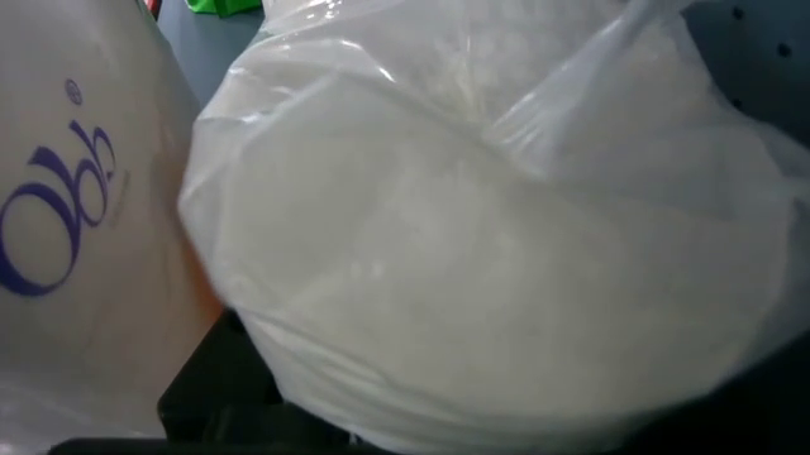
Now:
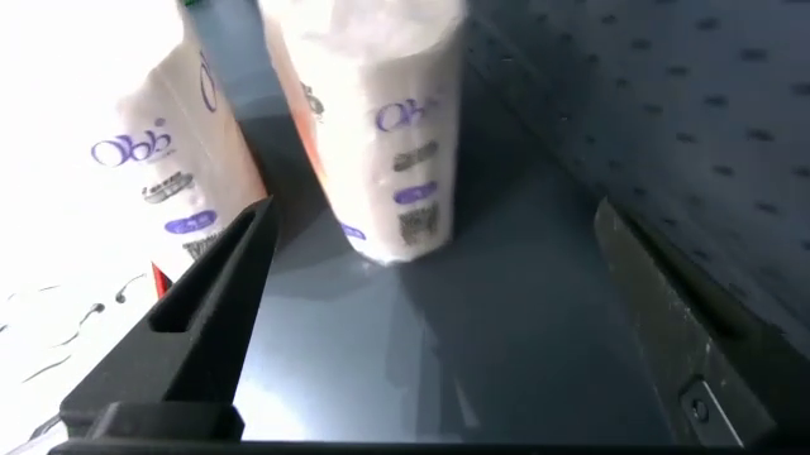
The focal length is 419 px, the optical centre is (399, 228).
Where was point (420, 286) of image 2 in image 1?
out of view
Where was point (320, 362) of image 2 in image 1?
out of view
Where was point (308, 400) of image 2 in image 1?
out of view
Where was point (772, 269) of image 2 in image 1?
out of view
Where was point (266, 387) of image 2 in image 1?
out of view
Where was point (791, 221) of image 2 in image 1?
out of view
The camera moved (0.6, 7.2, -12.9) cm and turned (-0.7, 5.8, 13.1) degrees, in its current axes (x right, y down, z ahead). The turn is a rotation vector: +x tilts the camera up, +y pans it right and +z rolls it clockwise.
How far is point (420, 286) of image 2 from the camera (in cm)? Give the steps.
Match in image 1: out of view, so can't triangulate
Depth ≈ 26.8 cm
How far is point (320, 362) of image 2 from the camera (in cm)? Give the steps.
Match in image 1: out of view, so can't triangulate
Depth ≈ 24.3 cm
